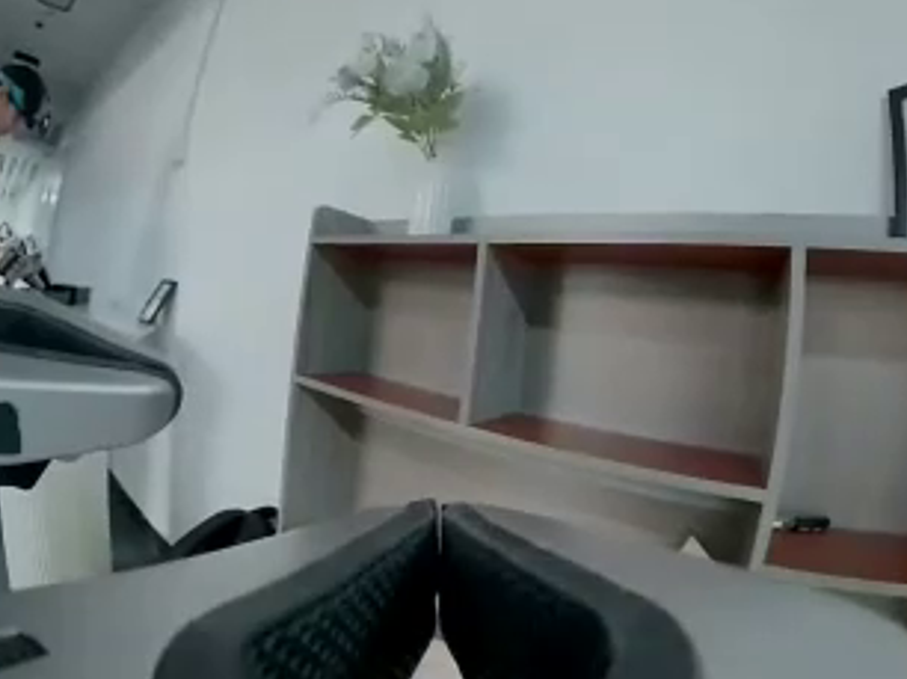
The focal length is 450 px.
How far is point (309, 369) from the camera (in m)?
0.697
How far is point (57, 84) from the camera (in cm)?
312.5
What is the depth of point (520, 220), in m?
0.651
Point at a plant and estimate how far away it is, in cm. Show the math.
Pixel: (407, 84)
Opposite edges: (359, 49), (455, 128)
Span in the image = √((455 − 359)² + (128 − 49)²) = 124 px
Actual span ≈ 18.2 cm
Depth = focal length × actual span / span in the image = 450 × 18.2 / 124 = 66.0 cm
